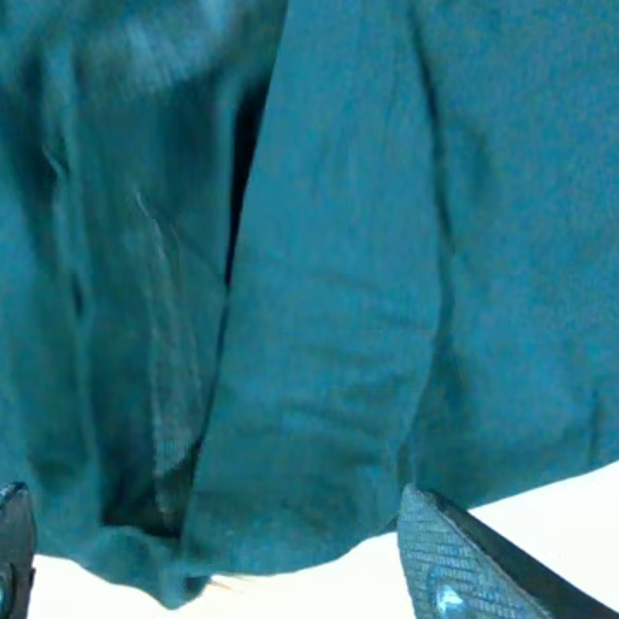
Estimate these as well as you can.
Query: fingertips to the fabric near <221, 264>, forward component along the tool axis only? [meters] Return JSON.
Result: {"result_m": 0.136}
